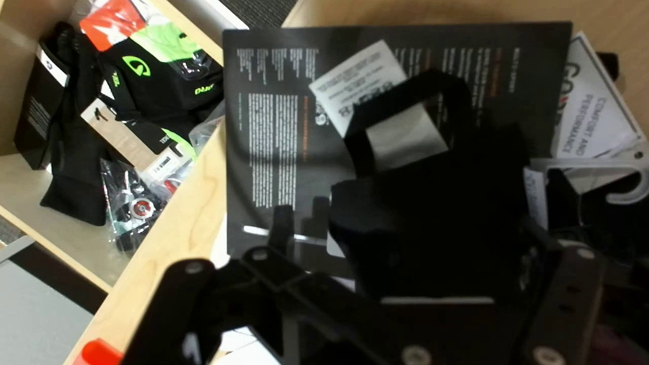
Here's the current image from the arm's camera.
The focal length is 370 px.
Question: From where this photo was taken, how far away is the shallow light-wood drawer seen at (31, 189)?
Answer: roughly 18.5 in

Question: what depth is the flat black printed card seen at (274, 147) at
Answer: roughly 7.7 in

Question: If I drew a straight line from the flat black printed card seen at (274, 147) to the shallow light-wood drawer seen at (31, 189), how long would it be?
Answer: roughly 17.4 in

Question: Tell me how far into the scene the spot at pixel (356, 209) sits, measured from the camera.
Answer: roughly 6.4 in

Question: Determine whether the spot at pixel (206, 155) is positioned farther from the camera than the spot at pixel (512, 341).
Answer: yes

